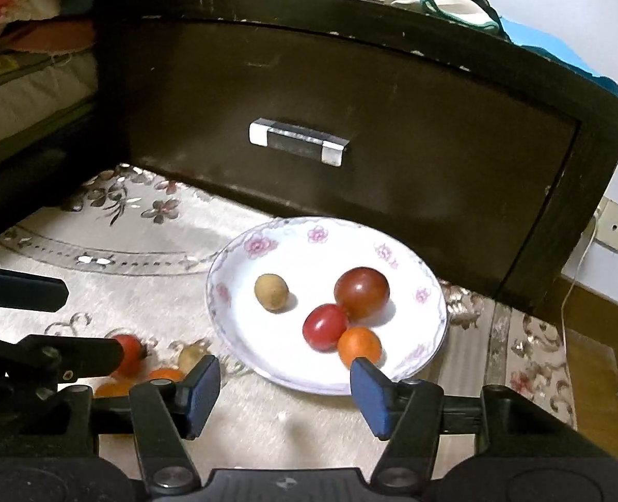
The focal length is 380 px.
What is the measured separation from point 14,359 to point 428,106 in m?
0.304

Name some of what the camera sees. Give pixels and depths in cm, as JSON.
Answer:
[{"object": "plate", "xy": [235, 322], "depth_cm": 26.2}, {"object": "pale handle", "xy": [299, 142], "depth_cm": 32.1}]

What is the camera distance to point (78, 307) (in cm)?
26.5

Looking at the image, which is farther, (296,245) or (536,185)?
(296,245)

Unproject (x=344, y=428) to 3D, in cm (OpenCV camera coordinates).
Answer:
(2.4, 11.2, 22.4)

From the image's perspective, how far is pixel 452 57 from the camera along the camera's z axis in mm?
247

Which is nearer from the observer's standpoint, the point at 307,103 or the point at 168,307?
the point at 168,307

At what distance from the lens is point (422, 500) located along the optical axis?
0.048 metres

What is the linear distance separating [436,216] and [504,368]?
0.144 m

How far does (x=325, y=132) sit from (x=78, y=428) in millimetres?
307

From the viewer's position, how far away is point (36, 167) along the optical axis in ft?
1.150

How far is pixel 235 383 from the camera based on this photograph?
0.241m

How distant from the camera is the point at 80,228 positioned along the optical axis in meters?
0.339

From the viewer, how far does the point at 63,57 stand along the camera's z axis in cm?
32.8

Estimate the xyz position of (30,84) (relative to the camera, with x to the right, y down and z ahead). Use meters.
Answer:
(-0.294, -0.185, 0.302)

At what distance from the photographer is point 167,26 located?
315 millimetres

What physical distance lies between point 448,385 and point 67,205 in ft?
1.365

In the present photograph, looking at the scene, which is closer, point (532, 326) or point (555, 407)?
point (555, 407)
